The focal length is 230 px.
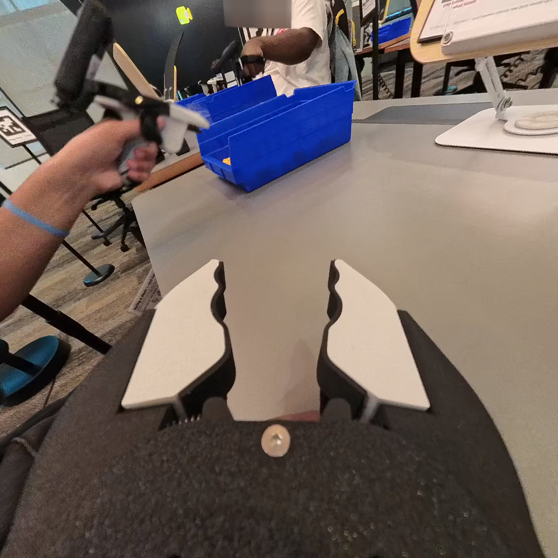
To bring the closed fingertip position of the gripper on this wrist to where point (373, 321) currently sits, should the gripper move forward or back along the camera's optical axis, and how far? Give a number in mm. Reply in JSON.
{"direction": "back", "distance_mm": 59}

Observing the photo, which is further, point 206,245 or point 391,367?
point 206,245

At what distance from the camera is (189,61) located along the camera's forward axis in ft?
10.04

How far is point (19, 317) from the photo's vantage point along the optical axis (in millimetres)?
1802

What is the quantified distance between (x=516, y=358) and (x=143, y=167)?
0.47 metres

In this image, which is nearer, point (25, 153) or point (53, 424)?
point (53, 424)

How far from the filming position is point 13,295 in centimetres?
29.5

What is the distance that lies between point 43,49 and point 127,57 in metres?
4.25

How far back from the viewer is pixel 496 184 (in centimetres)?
27.7

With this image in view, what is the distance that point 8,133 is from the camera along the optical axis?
6.256 ft

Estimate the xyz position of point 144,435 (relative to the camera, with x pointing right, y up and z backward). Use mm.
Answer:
(-31, -36, -53)

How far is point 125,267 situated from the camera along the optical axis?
1914 millimetres

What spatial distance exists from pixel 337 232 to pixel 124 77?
399.7cm

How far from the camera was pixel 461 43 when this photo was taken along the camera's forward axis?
28.3 cm

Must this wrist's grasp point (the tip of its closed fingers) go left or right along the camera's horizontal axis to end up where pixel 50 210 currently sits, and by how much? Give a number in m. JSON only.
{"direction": "left", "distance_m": 0.290}

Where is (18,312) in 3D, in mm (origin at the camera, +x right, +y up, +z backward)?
(-2068, -264, -1860)

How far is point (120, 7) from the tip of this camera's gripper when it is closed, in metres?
4.19

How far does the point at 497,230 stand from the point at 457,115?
386mm

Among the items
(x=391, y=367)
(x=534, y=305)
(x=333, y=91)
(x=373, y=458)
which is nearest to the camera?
(x=373, y=458)

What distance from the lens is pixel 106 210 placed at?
3.19 metres

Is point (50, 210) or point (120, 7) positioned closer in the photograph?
point (50, 210)

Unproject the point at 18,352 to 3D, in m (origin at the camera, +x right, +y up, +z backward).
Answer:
(-1.513, -0.429, -1.359)

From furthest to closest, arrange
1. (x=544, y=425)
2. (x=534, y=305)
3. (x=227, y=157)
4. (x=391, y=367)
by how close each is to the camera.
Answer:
(x=227, y=157) → (x=534, y=305) → (x=544, y=425) → (x=391, y=367)

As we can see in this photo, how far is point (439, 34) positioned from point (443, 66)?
15.803 ft

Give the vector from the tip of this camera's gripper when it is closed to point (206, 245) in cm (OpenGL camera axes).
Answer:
(-11.1, 4.1, -21.5)

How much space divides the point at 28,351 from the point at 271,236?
1.80 metres

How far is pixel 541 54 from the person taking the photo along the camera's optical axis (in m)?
2.14
